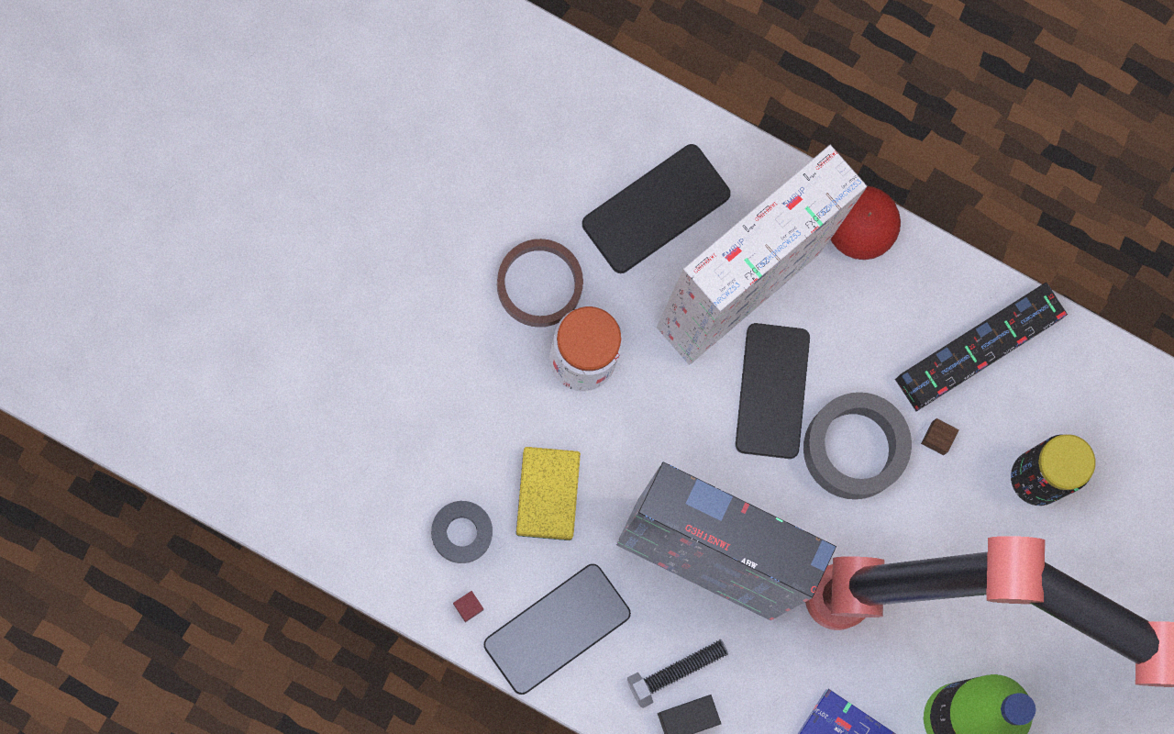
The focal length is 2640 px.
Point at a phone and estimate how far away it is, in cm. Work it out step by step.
Position in the image: (656, 208)
Endpoints: (598, 249), (714, 167)
Size in pixels = √((714 - 598)² + (249 - 167)²) = 142 px
Real size ≈ 15.5 cm
Distance = focal length · real size / size in pixels = 2640 · 15.5 / 142 = 288.2 cm
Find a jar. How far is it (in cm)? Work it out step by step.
Position in the image: (1053, 470)
Endpoints: (1040, 443), (1066, 495)
Size in pixels = √((1066 - 1040)² + (495 - 443)²) = 58 px
Real size ≈ 5.9 cm
Distance = focal length · real size / size in pixels = 2640 · 5.9 / 58 = 268.6 cm
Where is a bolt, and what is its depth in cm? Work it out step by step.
Position in the image: (674, 672)
Endpoints: (633, 693), (725, 647)
Size in pixels = √((725 - 633)² + (693 - 647)²) = 103 px
Real size ≈ 10.9 cm
Distance = focal length · real size / size in pixels = 2640 · 10.9 / 103 = 279.4 cm
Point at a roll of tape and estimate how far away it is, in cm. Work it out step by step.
Position in the image: (548, 248)
Endpoints: (540, 239), (540, 327)
Size in pixels = 327 - 239 = 88 px
Real size ≈ 9.6 cm
Distance = focal length · real size / size in pixels = 2640 · 9.6 / 88 = 288.0 cm
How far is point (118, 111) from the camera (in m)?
2.857
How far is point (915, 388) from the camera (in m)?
2.817
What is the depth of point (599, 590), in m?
2.794
